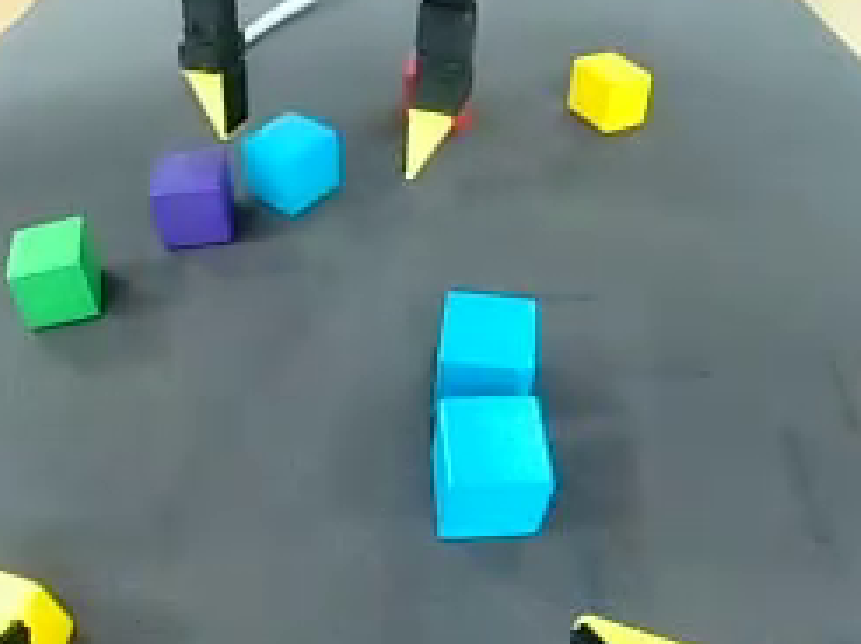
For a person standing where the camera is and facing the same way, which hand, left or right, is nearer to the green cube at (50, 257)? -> left
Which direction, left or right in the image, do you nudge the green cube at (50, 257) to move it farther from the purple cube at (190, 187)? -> left
